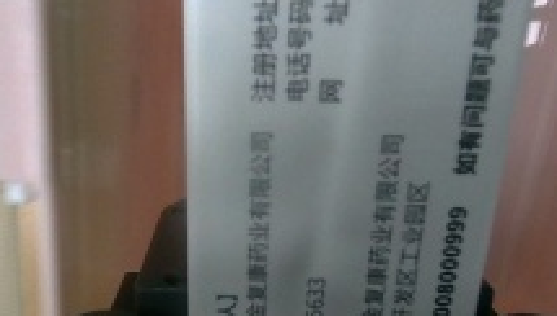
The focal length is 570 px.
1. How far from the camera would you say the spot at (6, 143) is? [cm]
9.7
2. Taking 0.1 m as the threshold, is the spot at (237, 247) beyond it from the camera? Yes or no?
no
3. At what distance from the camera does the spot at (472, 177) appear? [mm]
65
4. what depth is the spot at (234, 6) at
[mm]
58
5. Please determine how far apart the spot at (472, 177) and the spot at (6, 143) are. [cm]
7.7
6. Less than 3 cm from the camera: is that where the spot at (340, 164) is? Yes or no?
no
